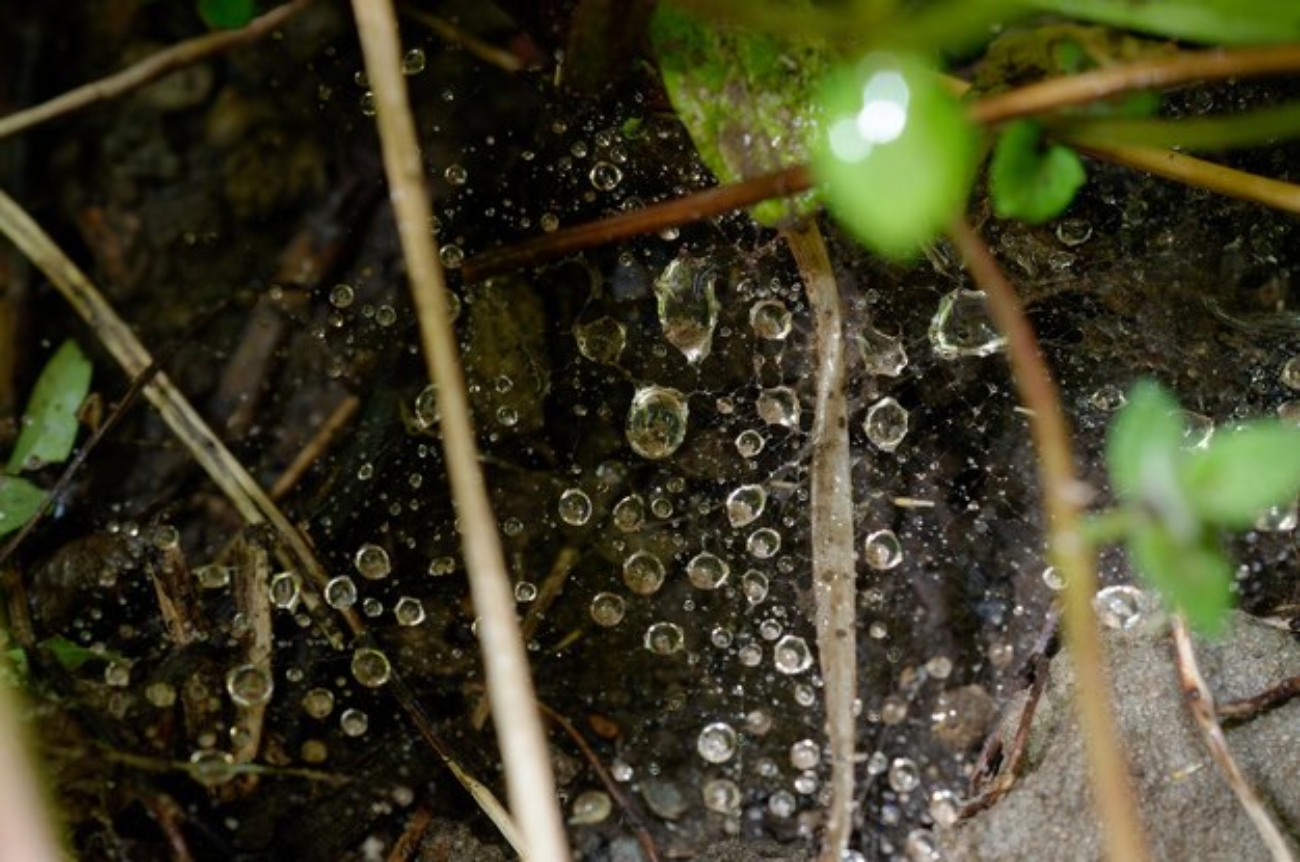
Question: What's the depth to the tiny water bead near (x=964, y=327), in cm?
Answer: The tiny water bead near (x=964, y=327) sits about 9.1 centimeters away.

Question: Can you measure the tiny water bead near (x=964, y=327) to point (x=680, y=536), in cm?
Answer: Roughly 1.8 centimeters in a straight line.

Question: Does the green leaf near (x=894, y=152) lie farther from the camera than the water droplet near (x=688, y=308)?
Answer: no

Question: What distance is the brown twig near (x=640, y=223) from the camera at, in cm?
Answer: Roughly 8.5 centimeters.

